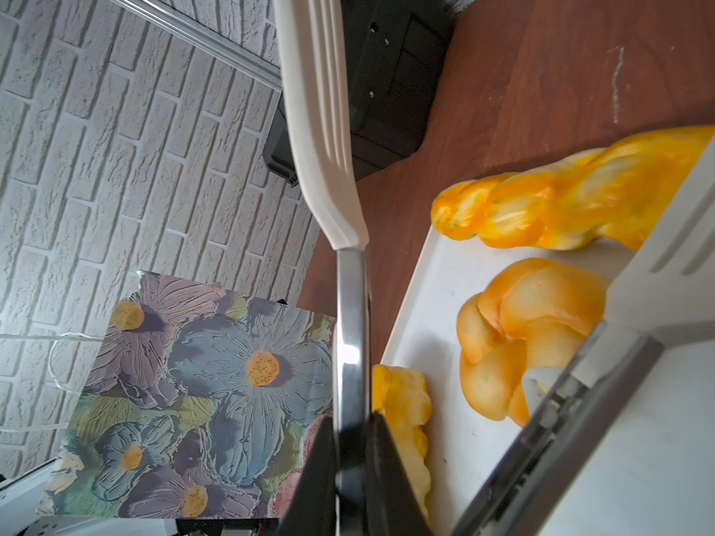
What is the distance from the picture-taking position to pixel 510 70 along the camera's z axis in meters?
0.26

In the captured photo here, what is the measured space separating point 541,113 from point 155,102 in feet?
2.43

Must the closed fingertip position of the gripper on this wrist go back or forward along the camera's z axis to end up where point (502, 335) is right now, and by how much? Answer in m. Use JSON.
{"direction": "forward", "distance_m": 0.073}

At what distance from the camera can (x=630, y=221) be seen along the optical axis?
12.5 cm

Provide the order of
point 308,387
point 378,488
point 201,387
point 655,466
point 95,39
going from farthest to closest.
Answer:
point 95,39 > point 308,387 > point 201,387 > point 655,466 > point 378,488

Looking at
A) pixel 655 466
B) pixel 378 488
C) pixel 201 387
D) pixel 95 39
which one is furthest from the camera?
pixel 95 39

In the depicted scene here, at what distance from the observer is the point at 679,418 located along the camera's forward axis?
4.68 inches

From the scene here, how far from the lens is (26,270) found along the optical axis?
0.61 metres

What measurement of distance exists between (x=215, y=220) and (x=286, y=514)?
0.76 m

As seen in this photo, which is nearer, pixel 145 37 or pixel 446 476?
pixel 446 476

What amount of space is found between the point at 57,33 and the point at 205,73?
253 millimetres

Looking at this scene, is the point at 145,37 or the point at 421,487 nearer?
the point at 421,487

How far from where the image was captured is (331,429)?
89 mm

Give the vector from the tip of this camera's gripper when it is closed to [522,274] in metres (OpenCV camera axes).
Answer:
(0.089, -0.046, 0.067)

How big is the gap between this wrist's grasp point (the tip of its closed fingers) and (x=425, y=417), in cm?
15.0

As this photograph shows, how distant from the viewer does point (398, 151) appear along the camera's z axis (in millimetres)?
390

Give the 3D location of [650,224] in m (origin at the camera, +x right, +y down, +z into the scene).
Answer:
(0.116, -0.016, 0.120)

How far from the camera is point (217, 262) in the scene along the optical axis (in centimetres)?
75.0

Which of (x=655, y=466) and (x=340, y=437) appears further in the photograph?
(x=655, y=466)

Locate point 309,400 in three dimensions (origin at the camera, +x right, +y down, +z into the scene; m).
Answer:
(-0.056, 0.143, 0.350)

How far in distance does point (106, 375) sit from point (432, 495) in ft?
0.95

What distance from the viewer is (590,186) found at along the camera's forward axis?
0.449 feet

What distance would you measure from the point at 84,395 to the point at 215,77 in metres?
0.66

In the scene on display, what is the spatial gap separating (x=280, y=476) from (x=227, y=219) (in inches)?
22.68

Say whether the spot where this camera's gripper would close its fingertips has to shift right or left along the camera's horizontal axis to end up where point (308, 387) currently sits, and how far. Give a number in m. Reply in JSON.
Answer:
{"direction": "left", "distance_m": 0.057}

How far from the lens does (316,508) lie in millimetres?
65

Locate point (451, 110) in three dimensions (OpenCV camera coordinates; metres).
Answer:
(0.106, -0.167, 0.339)
